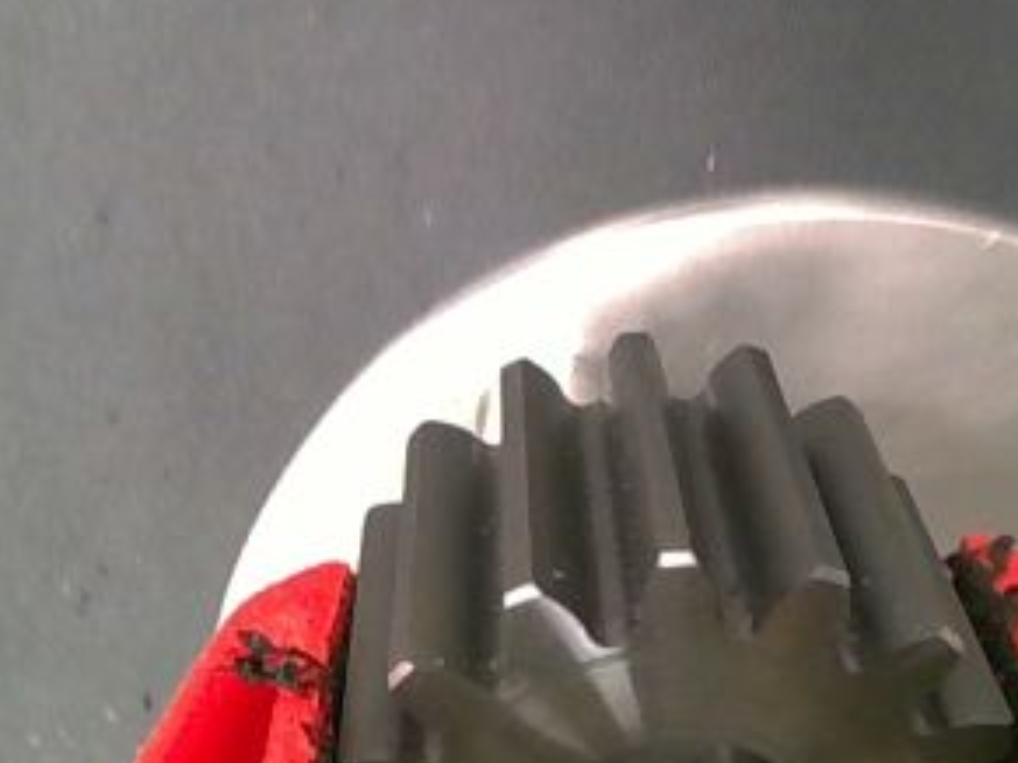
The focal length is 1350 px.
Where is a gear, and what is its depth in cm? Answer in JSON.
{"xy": [673, 708], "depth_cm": 7.9}
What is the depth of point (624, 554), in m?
0.082
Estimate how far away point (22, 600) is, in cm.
16.8
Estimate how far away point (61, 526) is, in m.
0.164
